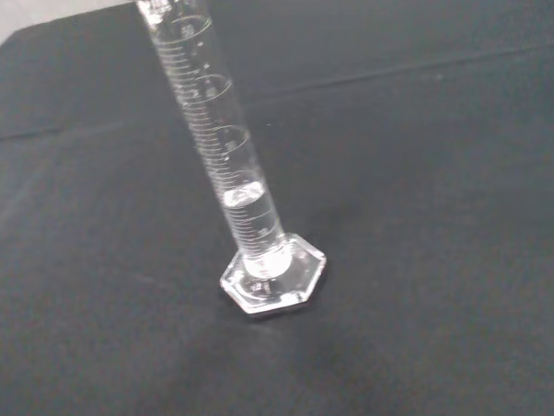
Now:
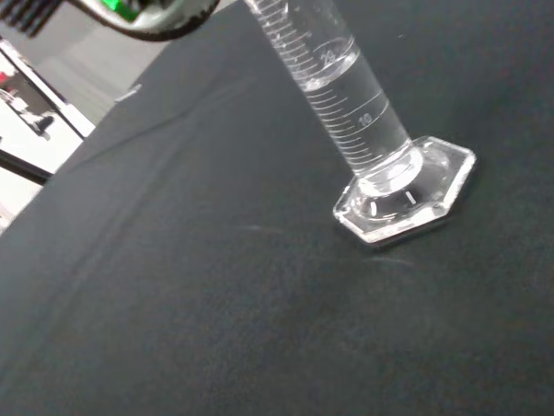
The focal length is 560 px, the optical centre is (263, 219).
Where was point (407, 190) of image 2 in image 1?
[280, 278]
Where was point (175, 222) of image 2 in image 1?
[58, 255]
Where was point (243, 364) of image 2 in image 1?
[146, 403]
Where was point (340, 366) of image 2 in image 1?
[228, 411]
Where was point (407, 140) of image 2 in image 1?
[284, 241]
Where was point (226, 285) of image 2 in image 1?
[123, 330]
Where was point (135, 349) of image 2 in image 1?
[33, 380]
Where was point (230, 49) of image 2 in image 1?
[99, 70]
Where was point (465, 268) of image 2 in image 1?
[317, 345]
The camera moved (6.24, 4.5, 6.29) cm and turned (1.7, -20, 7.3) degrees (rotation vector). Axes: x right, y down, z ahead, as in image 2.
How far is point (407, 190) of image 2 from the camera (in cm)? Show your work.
Same point in image 1: (280, 278)
Lens distortion: small
Corrected for the turn = (280, 278) rotated by (-1.7, 20, -7.3) degrees = (496, 284)
Parallax in y = 284 − 190 = 94 px
Pixels from centre = 284 − 219 = 65 px
Depth = (focal length × move down − pixels from centre × move ahead) / parallax = (560 × 4.5 − 65 × 6.29) / 94 = (2520 − 408.85) / 94 = 2111.15 / 94 = 22.5 cm
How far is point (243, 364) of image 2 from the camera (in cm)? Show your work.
Same point in image 1: (146, 403)
Lens distortion: small
Corrected for the turn = (146, 403) rotated by (-1.7, 20, -7.3) degrees = (369, 422)
Parallax in x = 369 − 243 = 126 px
Pixels from centre = 369 − 263 = 106 px
Depth = (focal length × move right − pixels from centre × move ahead) / parallax = (560 × 6.24 − 106 × 6.29) / 126 = (3494.4 − 666.74) / 126 = 2827.66 / 126 = 22.4 cm
